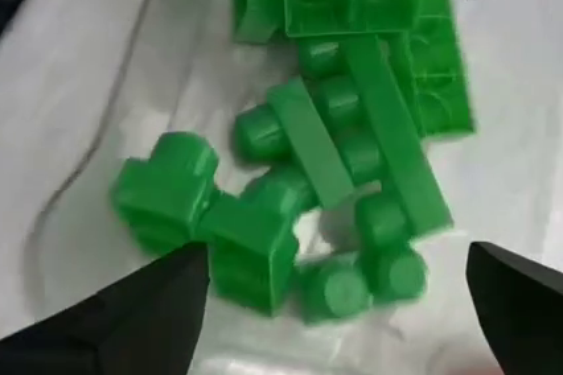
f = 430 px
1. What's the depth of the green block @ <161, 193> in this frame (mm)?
about 160 millimeters
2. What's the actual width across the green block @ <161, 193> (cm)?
about 4.3 centimeters
